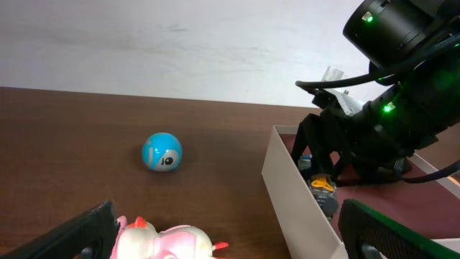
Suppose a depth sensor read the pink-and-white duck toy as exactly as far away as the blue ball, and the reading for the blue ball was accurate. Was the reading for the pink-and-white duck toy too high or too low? too high
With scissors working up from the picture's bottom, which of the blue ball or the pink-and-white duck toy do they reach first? the pink-and-white duck toy
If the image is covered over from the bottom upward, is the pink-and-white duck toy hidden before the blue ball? yes
